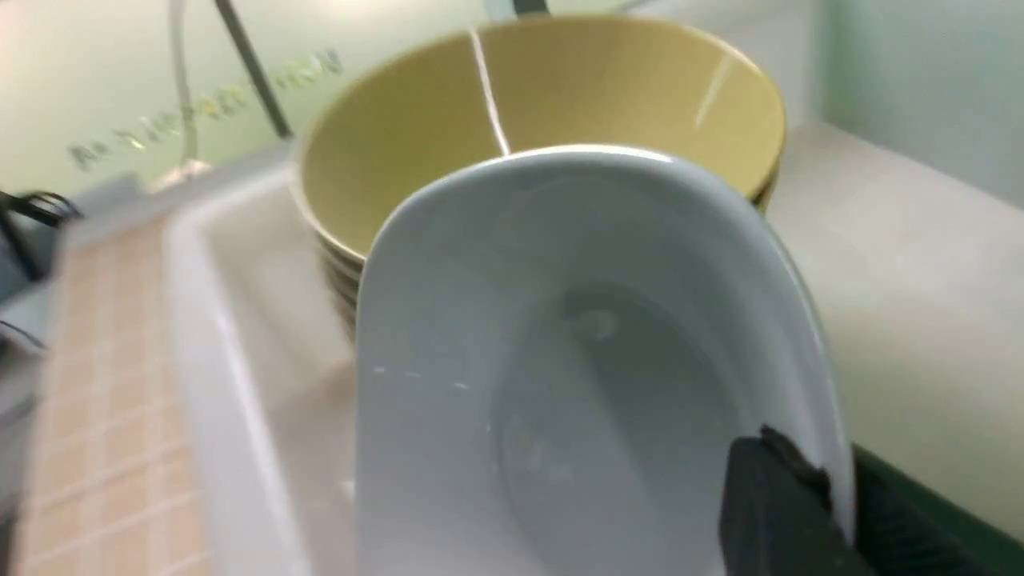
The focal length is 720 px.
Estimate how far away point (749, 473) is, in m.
0.104
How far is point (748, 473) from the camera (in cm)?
10.4
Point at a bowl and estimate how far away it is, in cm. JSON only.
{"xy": [542, 81], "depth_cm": 40.0}
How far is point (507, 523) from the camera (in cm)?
17.4
